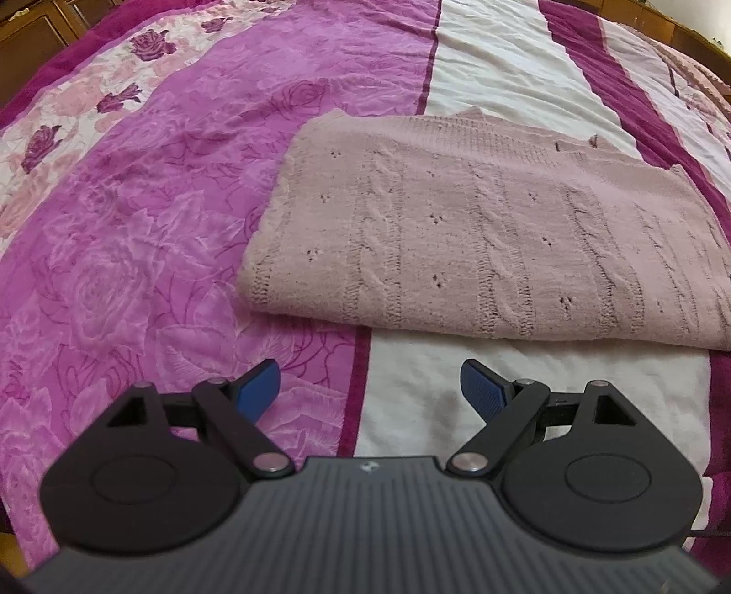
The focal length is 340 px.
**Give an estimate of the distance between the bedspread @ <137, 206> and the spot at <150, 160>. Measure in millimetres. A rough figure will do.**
Roughly 74 mm

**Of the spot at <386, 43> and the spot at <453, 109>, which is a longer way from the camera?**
The spot at <386, 43>

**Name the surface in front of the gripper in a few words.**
A bed with a patterned cover

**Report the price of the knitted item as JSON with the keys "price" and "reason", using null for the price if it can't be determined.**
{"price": null, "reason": "The photo shows no price tag or label, so the price can't be told."}

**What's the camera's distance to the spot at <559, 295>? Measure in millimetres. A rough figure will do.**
Roughly 180 mm

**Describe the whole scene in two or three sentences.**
A folded, dusty-pink cable-knit garment lies on a fabric cover with purple floral, white and dark magenta areas. A black gripper with two open fingers and bluish inner pads reaches in from the bottom of the view. Bits of brown wooden furniture show at the top corners.

